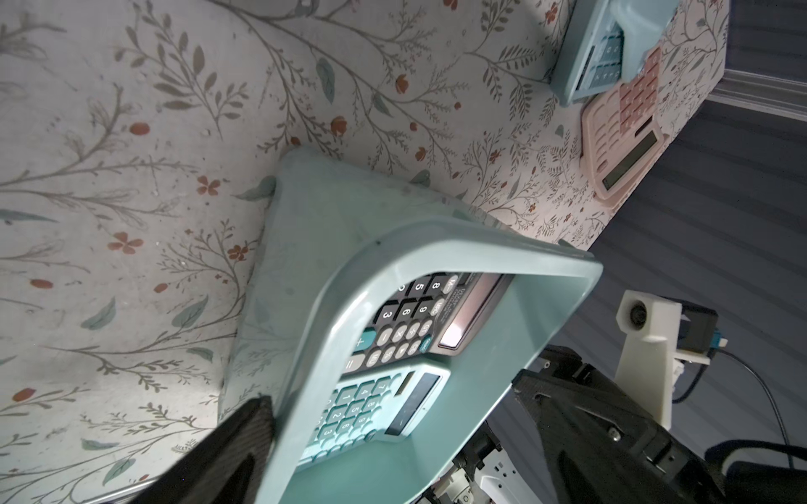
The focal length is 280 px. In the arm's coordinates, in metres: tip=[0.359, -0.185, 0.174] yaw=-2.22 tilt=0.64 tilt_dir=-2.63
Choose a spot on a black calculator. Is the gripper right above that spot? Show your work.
Black calculator: at (405, 314)
Going straight down, the gripper lands at: (277, 206)
Offset right in the image ≈ 0.053 m
Offset up in the image ≈ -0.069 m
Image right, in the arm's axes = (cos(yaw), sin(yaw)) = (cos(-2.22), sin(-2.22)) = (-0.605, -0.797)
Image up, in the arm's axes = (-sin(yaw), cos(yaw)) = (0.797, -0.605)
Move = offset right × image right + offset up × image up = 0.053 × (-0.605, -0.797) + (-0.069) × (0.797, -0.605) = (-0.087, 0.000) m
Goal = tip + move = (0.359, -0.185) + (-0.087, 0.000) = (0.272, -0.185) m
Distance to move = √((-0.087)² + 0.000²) = 0.087 m
Lined up (within 0.02 m)? 0.087 ≥ 0.02, so no
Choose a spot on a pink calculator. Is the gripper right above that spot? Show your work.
Pink calculator: at (623, 143)
Going straight down, the gripper lands at: (277, 206)
Offset right in the image ≈ 0.434 m
Offset up in the image ≈ -0.044 m (measured in the arm's xy plane; from this camera angle, the point appears above the landing spot)
Image right, in the arm's axes = (cos(yaw), sin(yaw)) = (cos(-2.22), sin(-2.22)) = (-0.605, -0.797)
Image up, in the arm's axes = (-sin(yaw), cos(yaw)) = (0.797, -0.605)
Move = offset right × image right + offset up × image up = 0.434 × (-0.605, -0.797) + (-0.044) × (0.797, -0.605) = (-0.298, -0.319) m
Goal = tip + move = (0.359, -0.185) + (-0.298, -0.319) = (0.061, -0.504) m
Distance to move = √((-0.298)² + (-0.319)²) = 0.437 m
Lined up (within 0.02 m)? 0.437 ≥ 0.02, so no
